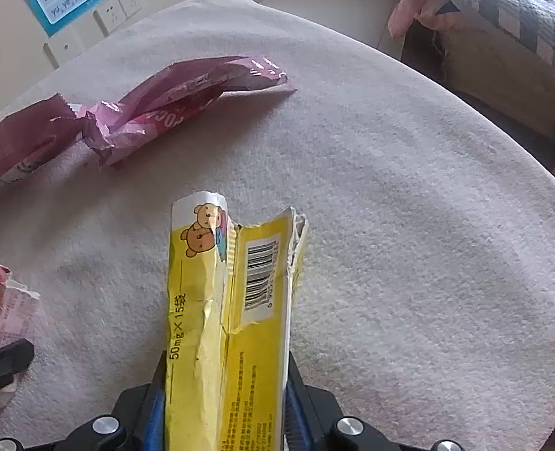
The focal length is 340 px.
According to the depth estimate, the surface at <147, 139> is 20.1 cm from the camera.
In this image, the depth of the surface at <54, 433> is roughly 11.8 cm.
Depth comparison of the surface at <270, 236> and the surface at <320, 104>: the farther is the surface at <320, 104>.
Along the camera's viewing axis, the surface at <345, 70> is 25.0 cm out.
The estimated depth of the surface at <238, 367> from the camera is 9.7 cm.
